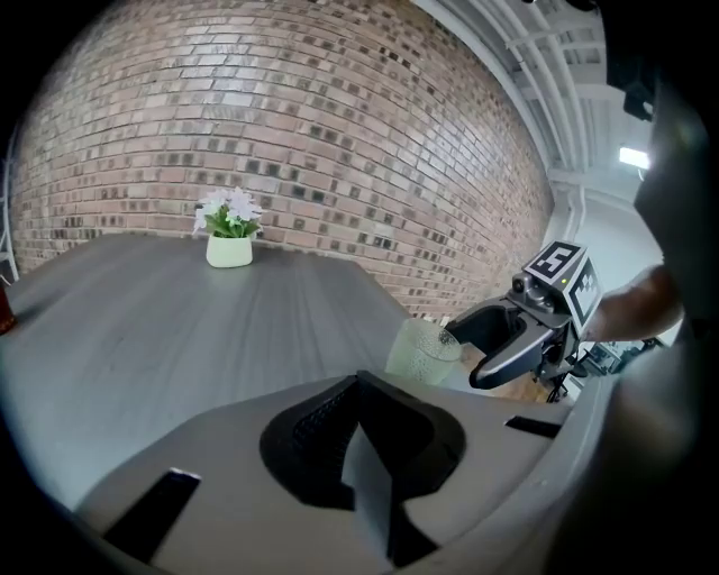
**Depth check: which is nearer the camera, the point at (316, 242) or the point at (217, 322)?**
The point at (217, 322).

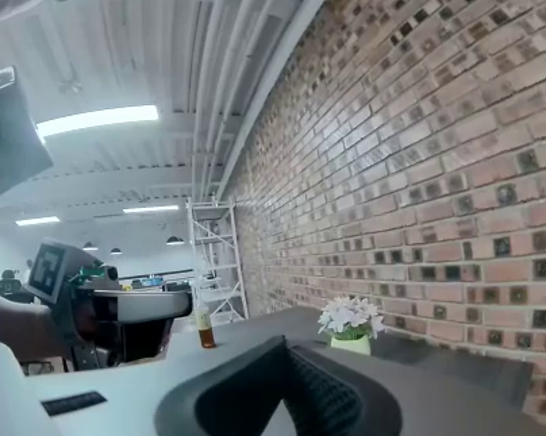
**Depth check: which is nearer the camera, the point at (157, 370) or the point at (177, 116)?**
The point at (157, 370).

